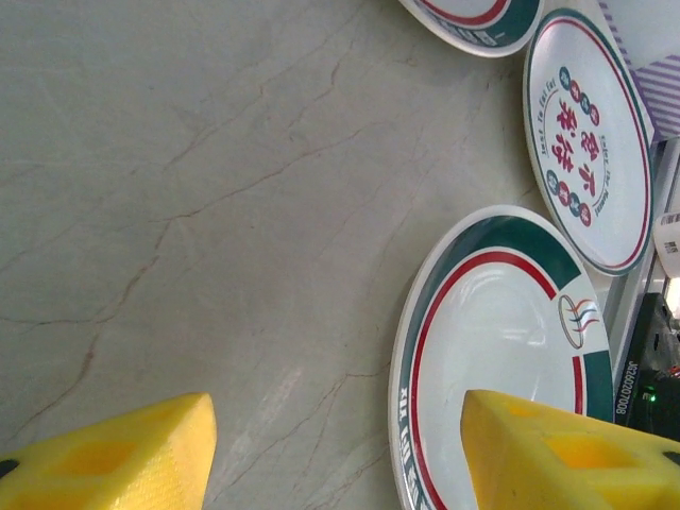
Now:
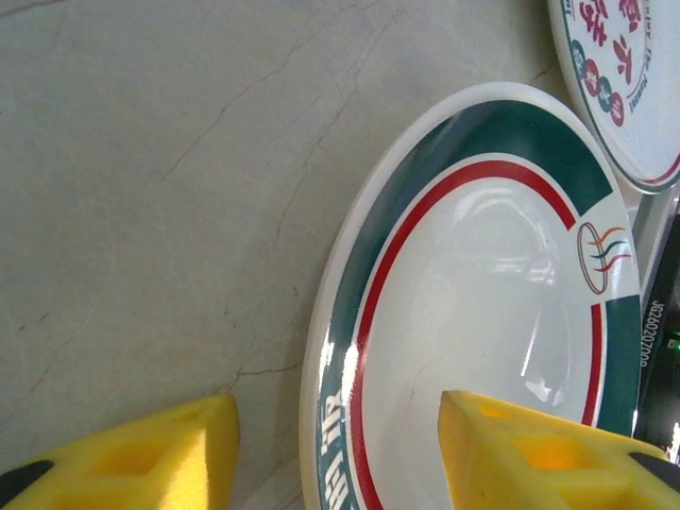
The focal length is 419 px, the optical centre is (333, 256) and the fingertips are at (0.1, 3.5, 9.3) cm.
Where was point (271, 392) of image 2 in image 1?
[363, 388]
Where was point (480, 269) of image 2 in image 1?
[491, 324]
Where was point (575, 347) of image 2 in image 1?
[562, 389]
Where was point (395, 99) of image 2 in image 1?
[434, 212]
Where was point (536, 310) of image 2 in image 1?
[531, 355]
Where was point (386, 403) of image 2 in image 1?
[431, 404]
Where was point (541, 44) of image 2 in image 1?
[526, 173]
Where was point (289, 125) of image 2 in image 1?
[376, 230]
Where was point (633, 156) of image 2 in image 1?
[598, 249]
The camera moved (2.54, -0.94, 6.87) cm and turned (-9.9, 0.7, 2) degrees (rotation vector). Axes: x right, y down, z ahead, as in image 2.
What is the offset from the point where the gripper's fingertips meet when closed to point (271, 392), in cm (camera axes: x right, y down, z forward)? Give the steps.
In image 1: (363, 388)
Lens distortion: small
Without the rotation = (363, 388) rotated by (9.9, -0.7, -2) degrees = (360, 311)
Disparity in x = 360 - 271 = 89 px
Pixels from centre = 360 - 333 = 27 px
Depth = (focal length * move right - pixels from centre * move ahead) / disparity = (419 * 2.54 - 27 * 6.87) / 89 = (1064.26 - 185.49) / 89 = 878.77 / 89 = 9.9 cm
Right of the camera = (x - centre x) * depth / focal length = (271 - 333) * 9.9 / 419 = -1.5 cm
Down from the camera = (y - centre y) * depth / focal length = (392 - 256) * 9.9 / 419 = 3.2 cm
From the fingertips = (right, down, depth) - fingertips = (-1.5, 3.2, 9.9) - (0.1, 3.5, 9.3) = (-1.6, -0.3, 0.6) cm
Between the fingers? maybe
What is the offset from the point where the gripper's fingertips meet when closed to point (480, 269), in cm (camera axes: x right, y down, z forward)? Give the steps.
In image 1: (491, 324)
Lens distortion: small
Without the rotation = (491, 324) rotated by (9.9, -0.7, -2) degrees = (484, 246)
Disparity in y = 246 - 269 = -23 px
Pixels from centre = 246 - 256 = -10 px
Depth = (focal length * move down - pixels from centre * move ahead) / disparity = (419 * (-0.94) - (-10) * 6.87) / (-23) = (-393.86 - (-68.7)) / (-23) = -325.16 / (-23) = 14.1 cm
Right of the camera = (x - centre x) * depth / focal length = (480 - 333) * 14.1 / 419 = 4.9 cm
Down from the camera = (y - centre y) * depth / focal length = (269 - 256) * 14.1 / 419 = 0.4 cm
From the fingertips = (right, down, depth) - fingertips = (4.9, 0.4, 14.1) - (0.1, 3.5, 9.3) = (4.8, -3.1, 4.8) cm
Between the fingers? no
